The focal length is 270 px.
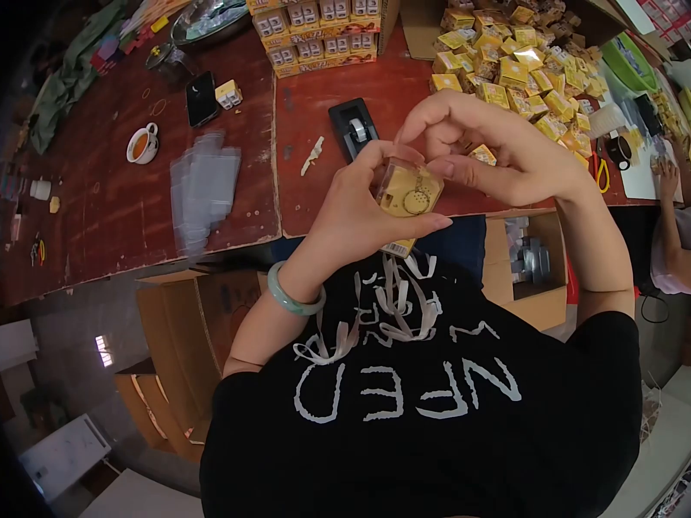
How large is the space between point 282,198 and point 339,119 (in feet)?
0.538

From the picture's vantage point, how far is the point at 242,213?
1.455 ft

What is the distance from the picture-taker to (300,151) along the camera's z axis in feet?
1.440

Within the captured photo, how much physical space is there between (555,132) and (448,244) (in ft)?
1.000

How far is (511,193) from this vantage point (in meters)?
0.143

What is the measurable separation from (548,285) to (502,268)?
408 millimetres

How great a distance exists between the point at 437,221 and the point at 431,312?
0.103m

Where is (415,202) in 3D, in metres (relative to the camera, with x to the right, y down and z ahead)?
(0.062, -0.051, 0.228)

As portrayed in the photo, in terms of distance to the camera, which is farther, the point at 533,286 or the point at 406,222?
the point at 533,286

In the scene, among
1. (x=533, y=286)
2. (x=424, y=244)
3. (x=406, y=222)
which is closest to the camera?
(x=406, y=222)

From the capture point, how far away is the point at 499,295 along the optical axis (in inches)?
28.25

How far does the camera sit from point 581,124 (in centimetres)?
33.8

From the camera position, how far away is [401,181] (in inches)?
8.74

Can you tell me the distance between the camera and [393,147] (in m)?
0.219

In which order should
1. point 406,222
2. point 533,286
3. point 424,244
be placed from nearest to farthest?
1. point 406,222
2. point 424,244
3. point 533,286

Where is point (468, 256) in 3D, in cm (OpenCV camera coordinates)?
(24.6, -0.6, 49.2)

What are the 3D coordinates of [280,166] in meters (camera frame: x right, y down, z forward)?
(-0.119, -0.165, 0.444)

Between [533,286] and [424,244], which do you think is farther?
[533,286]

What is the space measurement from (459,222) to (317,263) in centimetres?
36.4

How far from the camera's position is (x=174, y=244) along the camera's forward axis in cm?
44.2

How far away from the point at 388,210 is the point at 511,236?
91.2 cm

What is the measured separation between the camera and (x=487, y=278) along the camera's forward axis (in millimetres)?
712
